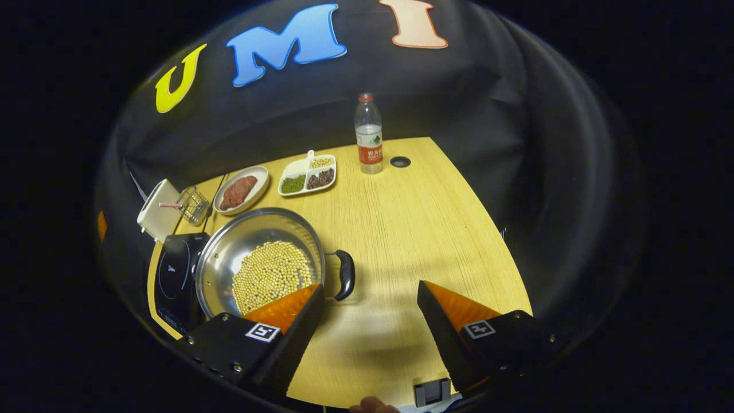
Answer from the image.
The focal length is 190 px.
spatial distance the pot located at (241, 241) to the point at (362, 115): 0.402 m
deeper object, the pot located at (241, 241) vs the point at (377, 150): the point at (377, 150)
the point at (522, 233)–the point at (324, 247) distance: 0.702 m
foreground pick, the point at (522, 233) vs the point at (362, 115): the point at (362, 115)
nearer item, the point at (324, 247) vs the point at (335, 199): the point at (324, 247)
